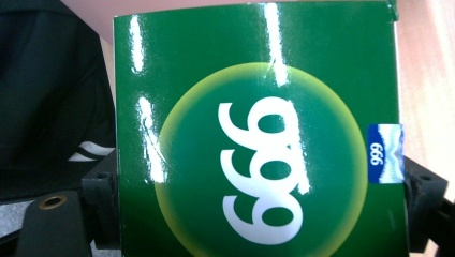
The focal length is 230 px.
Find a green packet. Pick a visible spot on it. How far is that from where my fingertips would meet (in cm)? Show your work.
Where the fingertips would meet: at (245, 141), depth ≈ 11.2 cm
Green packet: at (260, 132), depth ≈ 6.4 cm
Forward = object depth - fingertip depth = 6.4 - 11.2 = -4.8 cm
Right of the fingertips ≈ 0.0 cm
Down from the fingertips ≈ -0.5 cm
Total distance = sqrt(forward^2 + right^2 + down^2) = sqrt((-4.8)^2 + 0.0^2 + (-0.5)^2) = 4.8 cm
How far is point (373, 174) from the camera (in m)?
0.064
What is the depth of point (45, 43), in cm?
21.9
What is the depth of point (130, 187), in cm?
6.6
